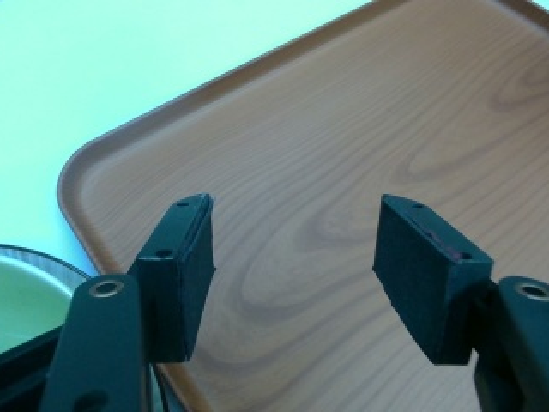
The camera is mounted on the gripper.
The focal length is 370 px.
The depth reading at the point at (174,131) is 227 mm.
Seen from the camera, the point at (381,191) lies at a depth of 222 mm.
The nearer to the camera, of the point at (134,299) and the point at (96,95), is the point at (134,299).
